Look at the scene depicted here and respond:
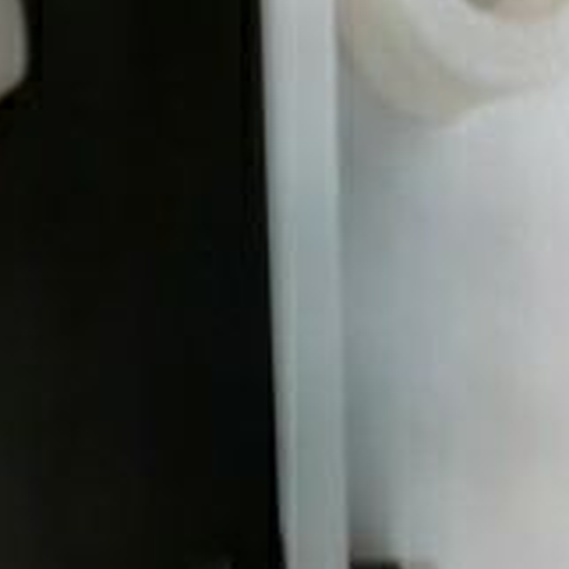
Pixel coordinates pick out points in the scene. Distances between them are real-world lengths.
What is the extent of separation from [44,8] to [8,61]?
0.059 feet

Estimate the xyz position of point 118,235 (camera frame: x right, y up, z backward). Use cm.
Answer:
(-2.7, 0.5, -9.0)

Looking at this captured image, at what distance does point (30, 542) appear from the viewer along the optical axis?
0.09 m

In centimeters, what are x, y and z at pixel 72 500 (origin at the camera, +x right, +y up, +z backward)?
(-3.5, -2.0, -9.2)

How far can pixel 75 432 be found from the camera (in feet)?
0.30

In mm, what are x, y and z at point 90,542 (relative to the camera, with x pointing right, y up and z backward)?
(-33, -24, -93)

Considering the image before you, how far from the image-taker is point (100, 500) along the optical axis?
9.3cm

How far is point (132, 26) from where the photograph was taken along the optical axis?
0.09 m

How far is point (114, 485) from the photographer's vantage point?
0.307 ft

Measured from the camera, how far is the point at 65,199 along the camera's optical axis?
0.09 metres

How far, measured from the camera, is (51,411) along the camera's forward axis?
0.297ft

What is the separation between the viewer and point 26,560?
0.302 ft

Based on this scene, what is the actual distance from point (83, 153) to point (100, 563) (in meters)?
0.04

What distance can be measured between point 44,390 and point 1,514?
0.01m

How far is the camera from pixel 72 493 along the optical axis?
0.301ft
